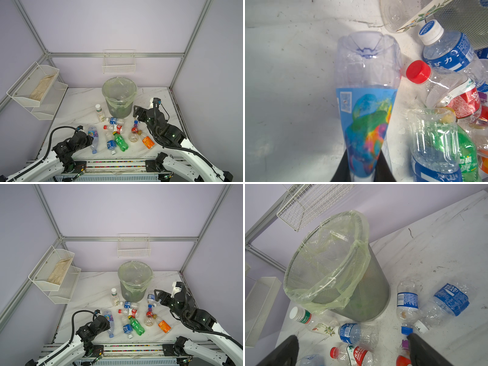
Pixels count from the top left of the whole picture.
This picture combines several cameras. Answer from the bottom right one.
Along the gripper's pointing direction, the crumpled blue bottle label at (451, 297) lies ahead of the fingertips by 16.6 cm.
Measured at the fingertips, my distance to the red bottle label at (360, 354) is 29.4 cm.
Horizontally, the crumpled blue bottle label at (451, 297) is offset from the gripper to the right.
